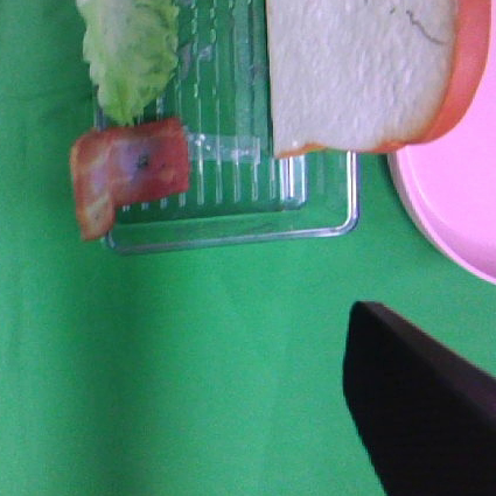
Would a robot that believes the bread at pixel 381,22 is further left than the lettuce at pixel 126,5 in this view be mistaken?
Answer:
yes
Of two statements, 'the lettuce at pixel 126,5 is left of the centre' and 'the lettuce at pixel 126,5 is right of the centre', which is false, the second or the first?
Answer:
the second
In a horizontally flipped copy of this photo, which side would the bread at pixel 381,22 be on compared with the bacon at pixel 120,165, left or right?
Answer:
left
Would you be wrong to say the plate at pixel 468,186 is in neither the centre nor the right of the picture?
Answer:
yes
